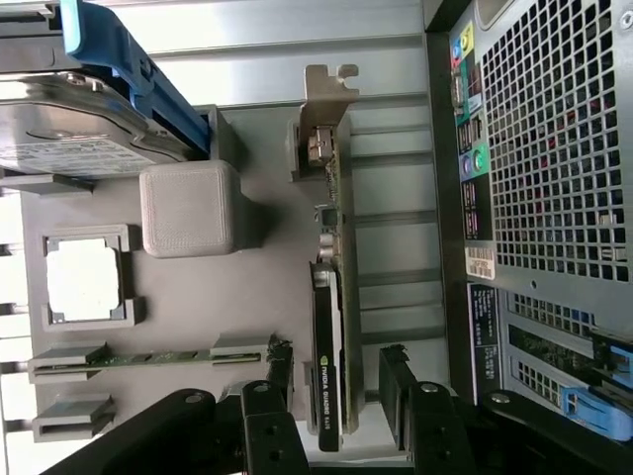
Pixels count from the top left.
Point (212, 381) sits 25.6 cm from the camera.
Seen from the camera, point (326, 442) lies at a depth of 18.8 cm.
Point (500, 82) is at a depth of 19.2 cm.
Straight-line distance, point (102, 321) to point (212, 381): 7.9 cm.
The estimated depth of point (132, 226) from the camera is 25.2 cm.
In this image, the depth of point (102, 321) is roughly 24.1 cm.
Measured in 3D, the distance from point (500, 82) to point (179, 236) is 17.1 cm.
